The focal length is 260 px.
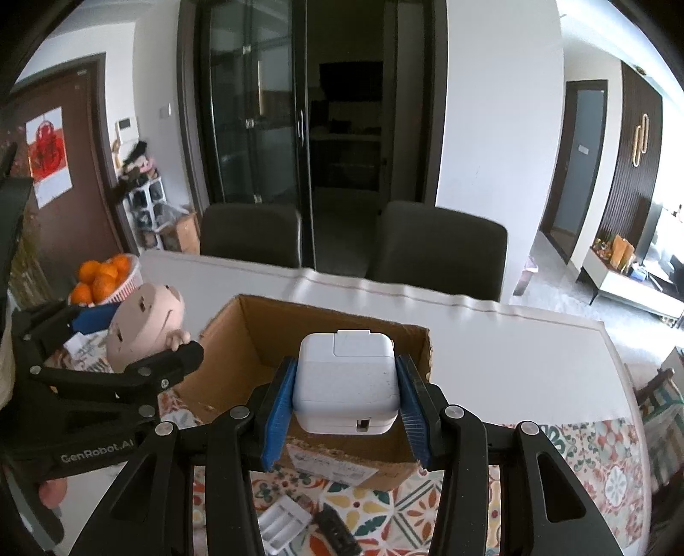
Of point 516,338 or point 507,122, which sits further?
point 507,122

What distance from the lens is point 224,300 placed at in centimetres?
53.7

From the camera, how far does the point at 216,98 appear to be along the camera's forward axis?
3.847 ft

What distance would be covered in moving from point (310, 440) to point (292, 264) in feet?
1.490

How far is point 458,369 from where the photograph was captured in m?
0.400

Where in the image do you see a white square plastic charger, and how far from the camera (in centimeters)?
(346,385), 10.0 centimeters

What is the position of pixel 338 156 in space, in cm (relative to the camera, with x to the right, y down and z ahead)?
(-8.6, -164.7, 283.7)

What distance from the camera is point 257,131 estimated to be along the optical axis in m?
1.300

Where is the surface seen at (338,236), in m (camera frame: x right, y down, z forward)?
(-0.063, -0.508, 2.262)

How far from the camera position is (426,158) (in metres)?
1.197

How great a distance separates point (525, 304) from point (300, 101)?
199.8cm

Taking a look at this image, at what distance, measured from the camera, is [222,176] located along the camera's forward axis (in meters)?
1.546

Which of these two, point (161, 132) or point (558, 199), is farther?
point (558, 199)

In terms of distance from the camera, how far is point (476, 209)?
1180mm

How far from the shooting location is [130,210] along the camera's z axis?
1471mm

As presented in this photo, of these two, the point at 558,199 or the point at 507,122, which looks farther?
the point at 558,199

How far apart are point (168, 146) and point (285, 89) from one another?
0.948m

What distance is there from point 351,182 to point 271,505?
323.0cm
